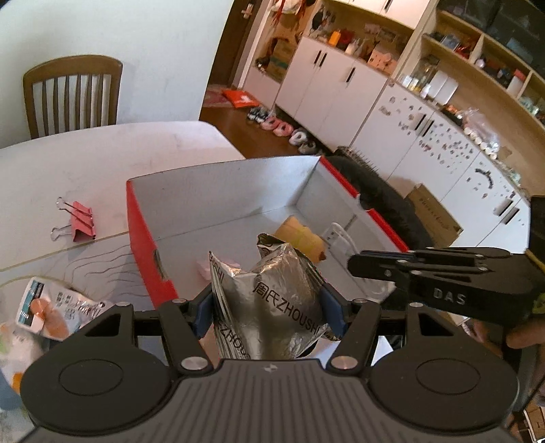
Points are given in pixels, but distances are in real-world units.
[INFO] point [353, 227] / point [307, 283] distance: 249 millimetres.
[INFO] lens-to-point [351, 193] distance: 345 millimetres.
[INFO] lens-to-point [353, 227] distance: 355 millimetres.
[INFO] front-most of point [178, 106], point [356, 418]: Point [356, 418].
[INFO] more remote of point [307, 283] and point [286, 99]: Point [286, 99].
